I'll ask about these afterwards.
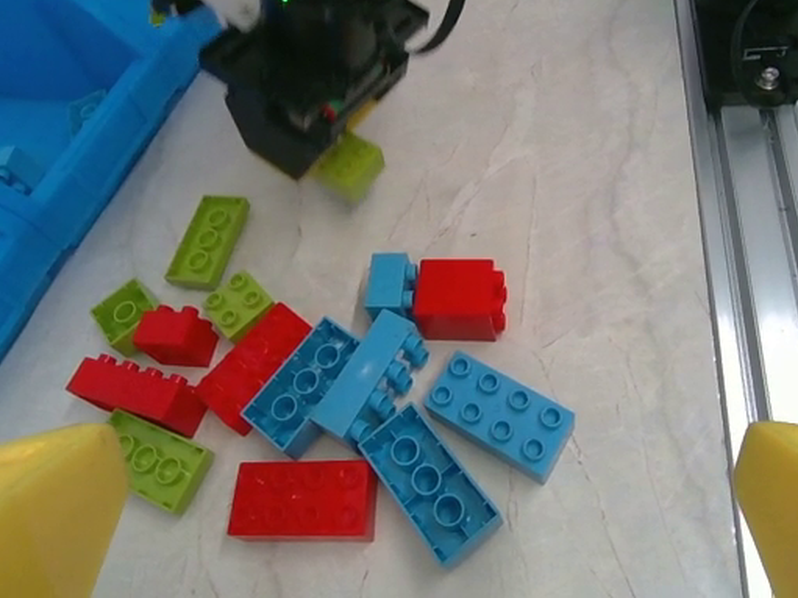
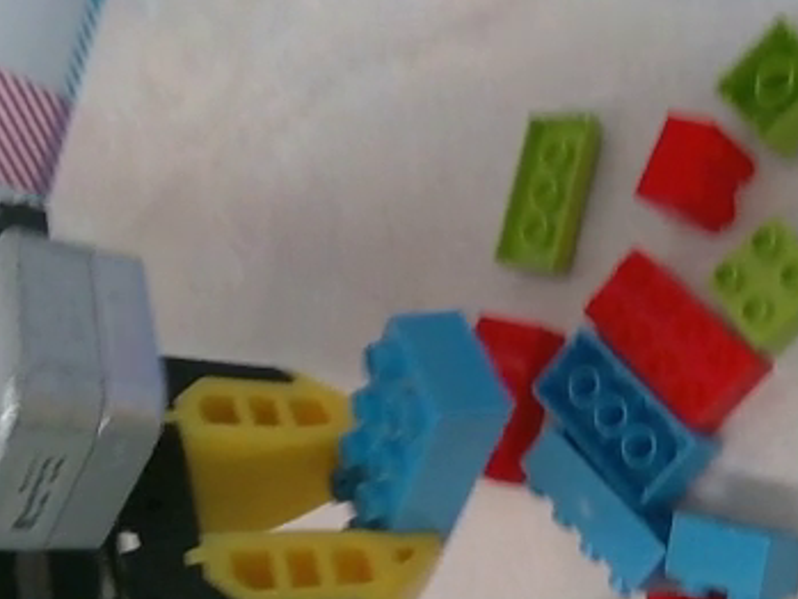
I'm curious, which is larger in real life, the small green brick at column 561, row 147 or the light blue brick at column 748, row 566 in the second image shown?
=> The small green brick
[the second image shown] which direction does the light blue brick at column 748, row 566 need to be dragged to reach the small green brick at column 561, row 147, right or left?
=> Left
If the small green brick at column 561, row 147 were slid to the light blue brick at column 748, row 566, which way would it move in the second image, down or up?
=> Down
